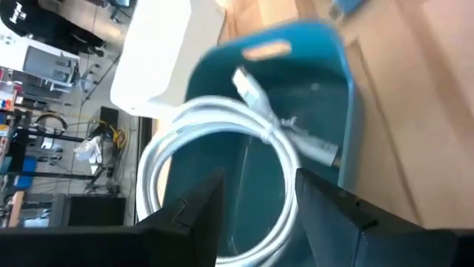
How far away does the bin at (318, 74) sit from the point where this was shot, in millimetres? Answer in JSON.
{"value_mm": 199}
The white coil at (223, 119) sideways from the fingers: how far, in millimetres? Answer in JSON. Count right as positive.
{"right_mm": -23}
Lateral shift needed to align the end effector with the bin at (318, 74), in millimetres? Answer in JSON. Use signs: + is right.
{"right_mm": 56}
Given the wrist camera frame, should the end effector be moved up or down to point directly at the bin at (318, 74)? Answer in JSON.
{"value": "up"}
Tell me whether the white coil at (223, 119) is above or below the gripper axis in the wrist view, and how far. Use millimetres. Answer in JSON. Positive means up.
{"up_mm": 2}
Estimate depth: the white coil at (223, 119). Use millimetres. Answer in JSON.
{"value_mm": 190}
